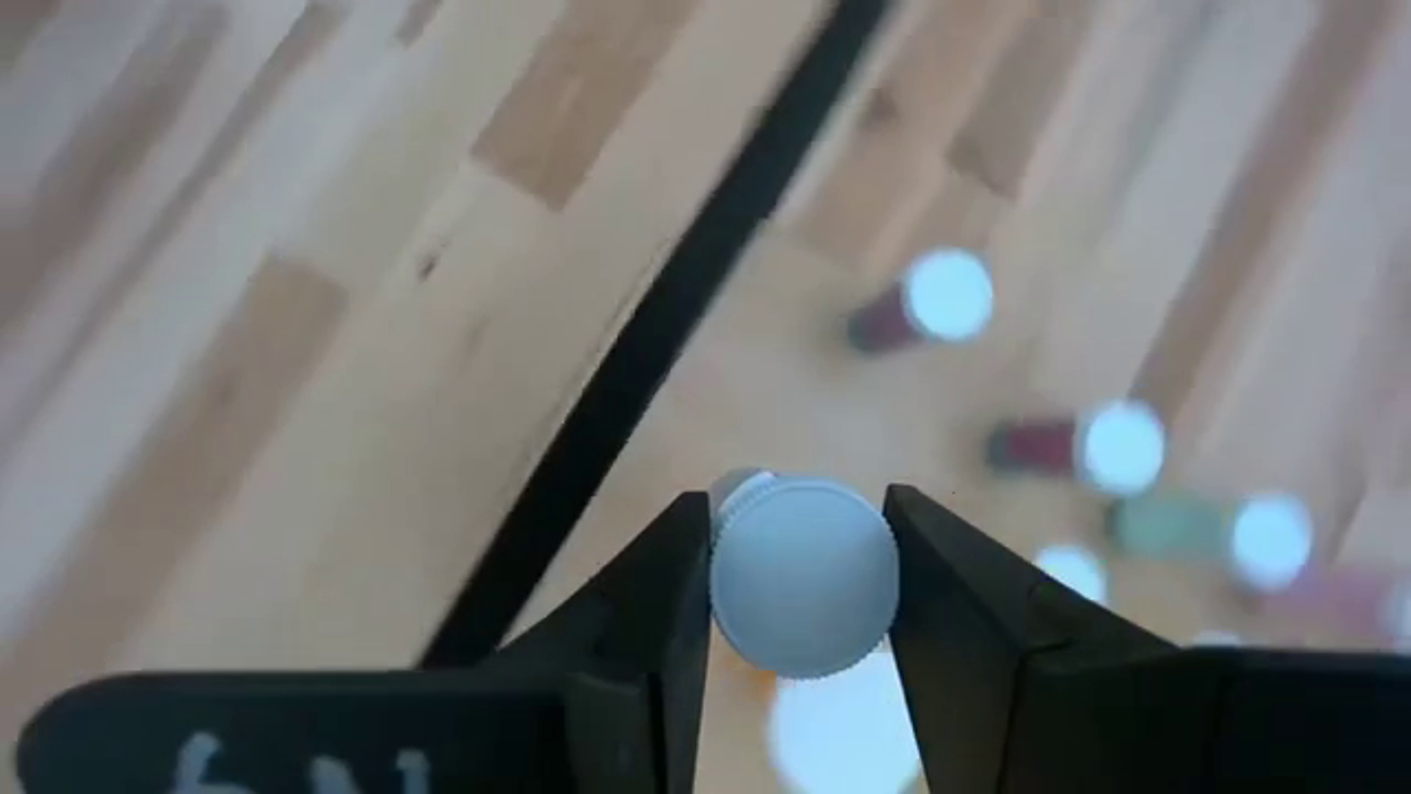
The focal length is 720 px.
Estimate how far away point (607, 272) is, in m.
0.307
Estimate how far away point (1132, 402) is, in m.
0.328
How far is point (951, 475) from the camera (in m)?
0.270
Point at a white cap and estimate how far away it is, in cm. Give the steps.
Pixel: (805, 574)
Opposite edges: (804, 479), (804, 676)
Apparent span = 676 - 479 = 197 px
True span ~ 2.5 cm
Depth = focal length * true span / apparent span = 720 * 2.5 / 197 = 9.1 cm
